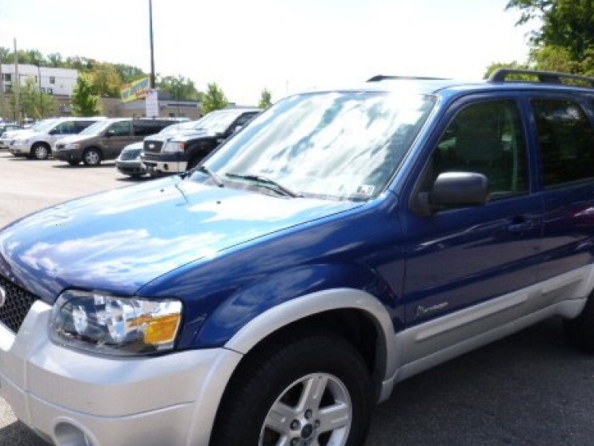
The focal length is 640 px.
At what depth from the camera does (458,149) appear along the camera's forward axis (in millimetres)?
3245

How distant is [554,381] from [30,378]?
3083mm

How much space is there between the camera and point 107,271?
2.35 meters

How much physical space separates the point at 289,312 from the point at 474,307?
51.1 inches

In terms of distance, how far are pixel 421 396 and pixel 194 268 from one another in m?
2.00

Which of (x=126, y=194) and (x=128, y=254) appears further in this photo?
(x=126, y=194)

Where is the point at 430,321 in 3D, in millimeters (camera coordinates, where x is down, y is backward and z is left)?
(471, -3038, -637)

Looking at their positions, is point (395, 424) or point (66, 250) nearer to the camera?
point (66, 250)

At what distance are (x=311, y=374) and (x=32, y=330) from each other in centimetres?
107

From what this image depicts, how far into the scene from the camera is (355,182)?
3031mm

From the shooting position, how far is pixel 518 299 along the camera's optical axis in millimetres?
3563

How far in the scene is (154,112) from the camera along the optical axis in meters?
27.2

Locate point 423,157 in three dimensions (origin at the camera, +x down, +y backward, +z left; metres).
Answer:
(-0.31, -3.02, -0.60)

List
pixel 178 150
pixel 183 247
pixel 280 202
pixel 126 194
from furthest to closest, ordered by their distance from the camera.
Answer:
1. pixel 178 150
2. pixel 126 194
3. pixel 280 202
4. pixel 183 247

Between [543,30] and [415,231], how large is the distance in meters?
29.9

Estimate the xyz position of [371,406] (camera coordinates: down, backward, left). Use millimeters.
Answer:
(812, -2804, -332)

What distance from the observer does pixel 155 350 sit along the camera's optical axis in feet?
7.19

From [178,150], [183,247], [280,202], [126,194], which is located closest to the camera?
[183,247]

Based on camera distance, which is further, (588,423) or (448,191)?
(588,423)

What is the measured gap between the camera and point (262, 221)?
2677mm

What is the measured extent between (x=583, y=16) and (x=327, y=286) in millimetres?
28481

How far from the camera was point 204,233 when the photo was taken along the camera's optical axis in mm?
2598

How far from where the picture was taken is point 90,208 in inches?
127
